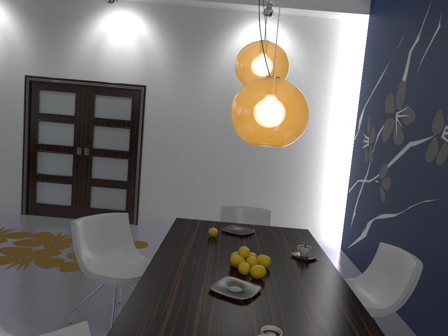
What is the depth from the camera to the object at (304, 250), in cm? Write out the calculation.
Edge pixels: (297, 247), (311, 247)
Real size across the line of sight ≈ 9.3 cm
Size in pixels = 311 − 297 = 14 px
Focal length ≈ 390 px
Depth = focal length × real size / size in pixels = 390 × 9.3 / 14 = 259.1 cm
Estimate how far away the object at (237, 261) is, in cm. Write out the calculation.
Edge pixels: (231, 265), (241, 256)
Real size across the line of sight ≈ 8.1 cm
Size in pixels = √((241 − 231)² + (265 − 256)²) = 13 px
Depth = focal length × real size / size in pixels = 390 × 8.1 / 13 = 243.0 cm
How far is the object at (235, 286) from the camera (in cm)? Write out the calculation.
Edge pixels: (214, 282), (255, 294)
Real size across the line of sight ≈ 21.8 cm
Size in pixels = √((255 − 214)² + (294 − 282)²) = 43 px
Depth = focal length × real size / size in pixels = 390 × 21.8 / 43 = 197.7 cm
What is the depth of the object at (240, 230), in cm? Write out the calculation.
Edge pixels: (224, 227), (252, 232)
Real size across the line of sight ≈ 23.0 cm
Size in pixels = √((252 − 224)² + (232 − 227)²) = 28 px
Depth = focal length × real size / size in pixels = 390 × 23.0 / 28 = 320.4 cm
